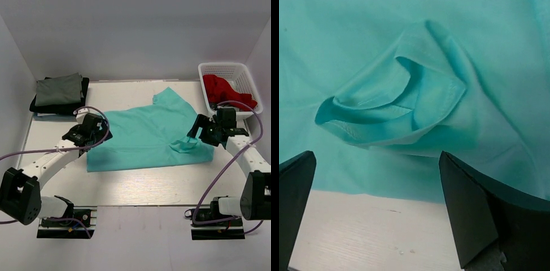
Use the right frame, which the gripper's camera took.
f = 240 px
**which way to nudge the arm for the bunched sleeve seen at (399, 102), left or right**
right

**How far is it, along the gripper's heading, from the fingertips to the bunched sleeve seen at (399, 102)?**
~6.9 centimetres

